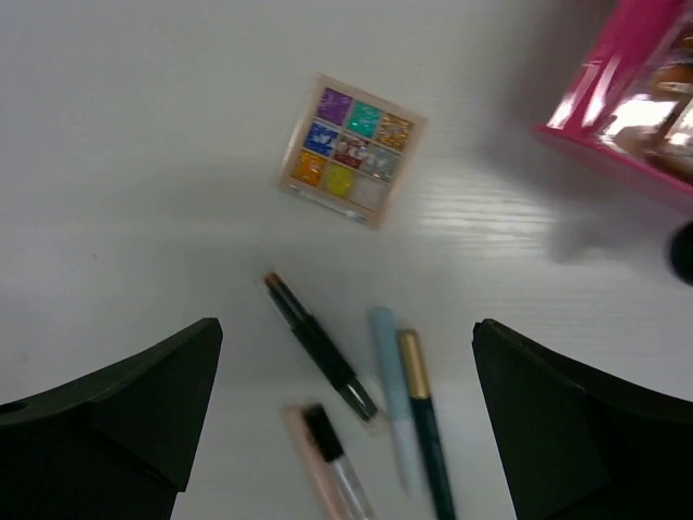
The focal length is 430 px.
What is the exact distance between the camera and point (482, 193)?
252 mm

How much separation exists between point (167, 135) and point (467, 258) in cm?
20.1

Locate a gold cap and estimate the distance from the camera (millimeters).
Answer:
(414, 365), 257 millimeters

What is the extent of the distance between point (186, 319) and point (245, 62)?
0.166 metres

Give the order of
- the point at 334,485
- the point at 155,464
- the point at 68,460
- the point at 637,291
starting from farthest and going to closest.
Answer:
the point at 334,485 > the point at 637,291 > the point at 155,464 > the point at 68,460

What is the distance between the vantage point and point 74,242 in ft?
0.921

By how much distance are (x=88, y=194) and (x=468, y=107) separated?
246 mm

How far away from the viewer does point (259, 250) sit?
10.59 inches

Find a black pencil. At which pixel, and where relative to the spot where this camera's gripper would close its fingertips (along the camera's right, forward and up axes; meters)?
(321, 347), offset (-0.018, 0.112, -0.029)

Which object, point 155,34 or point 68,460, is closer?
point 68,460

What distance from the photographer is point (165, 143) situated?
0.267m

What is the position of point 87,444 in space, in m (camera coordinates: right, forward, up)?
(-0.047, 0.073, -0.031)

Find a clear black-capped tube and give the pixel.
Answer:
(338, 459)

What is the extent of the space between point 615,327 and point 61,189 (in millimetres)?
361

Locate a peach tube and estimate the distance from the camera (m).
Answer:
[309,459], 0.275 m

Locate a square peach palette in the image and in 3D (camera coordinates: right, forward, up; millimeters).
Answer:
(349,150), at (-3, 254, 69)

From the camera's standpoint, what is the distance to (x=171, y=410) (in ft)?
0.354

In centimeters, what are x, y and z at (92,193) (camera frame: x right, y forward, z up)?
(-17.1, 27.6, 4.7)

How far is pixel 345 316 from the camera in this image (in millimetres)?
268

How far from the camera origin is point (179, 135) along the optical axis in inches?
10.46

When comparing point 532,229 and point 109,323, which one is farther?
point 109,323

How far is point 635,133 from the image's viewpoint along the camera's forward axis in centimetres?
17.7
